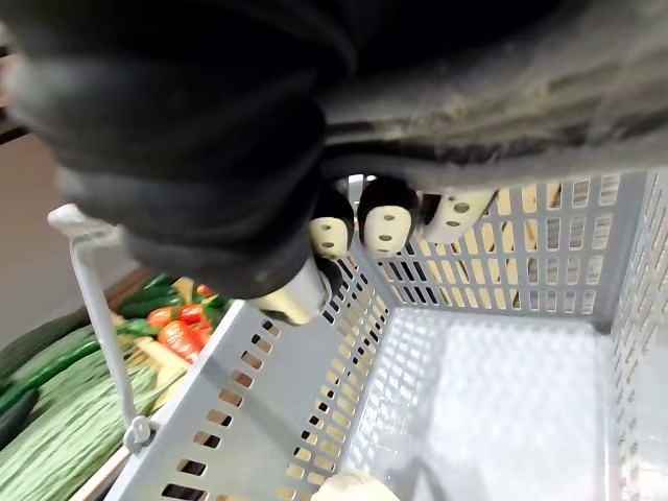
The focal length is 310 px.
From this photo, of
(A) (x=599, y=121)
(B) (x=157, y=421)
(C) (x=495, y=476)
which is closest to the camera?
(A) (x=599, y=121)

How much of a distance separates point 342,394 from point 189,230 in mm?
275

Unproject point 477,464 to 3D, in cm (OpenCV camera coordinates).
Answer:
(12.2, 16.3, 25.3)

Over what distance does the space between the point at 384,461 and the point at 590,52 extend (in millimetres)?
318

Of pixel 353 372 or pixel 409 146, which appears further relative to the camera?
pixel 353 372

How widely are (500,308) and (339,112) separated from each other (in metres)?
0.307

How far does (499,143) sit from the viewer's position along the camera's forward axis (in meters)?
0.063

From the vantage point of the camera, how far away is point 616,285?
23.8 cm

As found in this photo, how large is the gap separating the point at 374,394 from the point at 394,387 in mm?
22

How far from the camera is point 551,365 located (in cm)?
27.1

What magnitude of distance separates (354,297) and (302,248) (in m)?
0.257

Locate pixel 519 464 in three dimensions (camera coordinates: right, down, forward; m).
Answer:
(0.149, 0.155, 0.241)

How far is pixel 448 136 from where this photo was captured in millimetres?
64

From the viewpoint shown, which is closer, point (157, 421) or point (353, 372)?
point (157, 421)

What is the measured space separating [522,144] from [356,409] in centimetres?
30.4

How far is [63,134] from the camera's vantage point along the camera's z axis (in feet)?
0.161

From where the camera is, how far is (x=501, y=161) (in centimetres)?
6.6

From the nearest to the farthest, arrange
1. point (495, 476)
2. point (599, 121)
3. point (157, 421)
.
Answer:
1. point (599, 121)
2. point (157, 421)
3. point (495, 476)

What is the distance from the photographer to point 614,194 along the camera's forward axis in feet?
0.634

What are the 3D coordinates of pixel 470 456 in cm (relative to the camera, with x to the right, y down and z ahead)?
(11.9, 15.9, 25.9)

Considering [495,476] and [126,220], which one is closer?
[126,220]

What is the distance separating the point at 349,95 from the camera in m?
0.062

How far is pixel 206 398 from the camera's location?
0.614 ft
